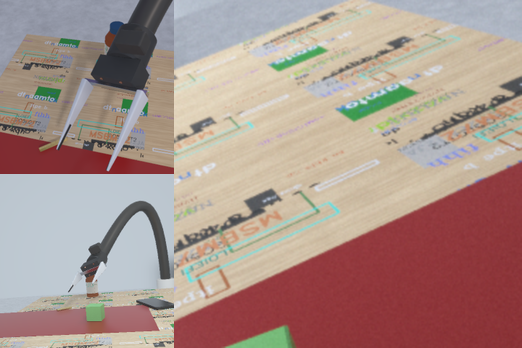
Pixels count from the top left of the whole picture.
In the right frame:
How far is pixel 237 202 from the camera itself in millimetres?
448

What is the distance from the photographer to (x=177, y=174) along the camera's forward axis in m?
0.52

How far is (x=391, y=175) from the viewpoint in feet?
1.38

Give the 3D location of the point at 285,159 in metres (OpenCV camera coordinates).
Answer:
(-0.040, -0.009, 0.484)

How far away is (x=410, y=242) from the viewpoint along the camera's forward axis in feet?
1.15

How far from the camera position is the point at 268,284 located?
0.35 m

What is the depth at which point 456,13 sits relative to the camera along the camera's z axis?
2.83 metres

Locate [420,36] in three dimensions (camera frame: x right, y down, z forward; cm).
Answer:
(6.1, -11.5, 63.4)

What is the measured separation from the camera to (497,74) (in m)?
0.51

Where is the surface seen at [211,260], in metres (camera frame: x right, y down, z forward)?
(-0.071, 0.045, 0.393)

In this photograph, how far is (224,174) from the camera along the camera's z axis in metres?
0.49

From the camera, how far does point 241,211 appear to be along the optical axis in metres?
0.44
